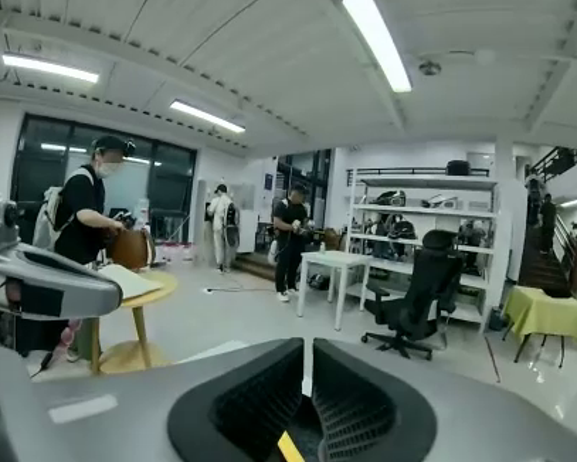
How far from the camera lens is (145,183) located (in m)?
4.056

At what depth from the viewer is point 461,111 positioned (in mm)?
2163

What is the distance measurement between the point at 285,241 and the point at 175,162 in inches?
133.88

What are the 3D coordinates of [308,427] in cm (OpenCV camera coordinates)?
(2.4, 31.4, 26.7)

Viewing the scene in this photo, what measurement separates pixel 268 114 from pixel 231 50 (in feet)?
4.683

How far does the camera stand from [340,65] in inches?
78.96

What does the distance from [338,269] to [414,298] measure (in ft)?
5.996

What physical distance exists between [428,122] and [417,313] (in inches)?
116.48

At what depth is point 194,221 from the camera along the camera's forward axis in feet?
15.045

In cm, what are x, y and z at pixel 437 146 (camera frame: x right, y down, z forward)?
(503.1, -296.4, 604.9)

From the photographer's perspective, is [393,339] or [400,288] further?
[400,288]

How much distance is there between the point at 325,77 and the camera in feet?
7.424

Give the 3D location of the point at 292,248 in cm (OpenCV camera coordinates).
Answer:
(5.6, 24.4, 294.4)

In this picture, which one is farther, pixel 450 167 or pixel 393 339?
pixel 450 167

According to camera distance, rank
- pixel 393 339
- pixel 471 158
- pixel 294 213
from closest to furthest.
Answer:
pixel 393 339 → pixel 294 213 → pixel 471 158

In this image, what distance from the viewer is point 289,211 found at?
9.229 feet

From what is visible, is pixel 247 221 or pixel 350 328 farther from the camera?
pixel 247 221

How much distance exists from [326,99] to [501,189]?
2660 mm

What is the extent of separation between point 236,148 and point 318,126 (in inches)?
88.52

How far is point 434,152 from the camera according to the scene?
6102 millimetres

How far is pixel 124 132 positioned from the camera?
363.2cm

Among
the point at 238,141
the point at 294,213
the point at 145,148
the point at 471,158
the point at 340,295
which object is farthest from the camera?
the point at 471,158

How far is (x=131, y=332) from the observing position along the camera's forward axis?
164.2cm
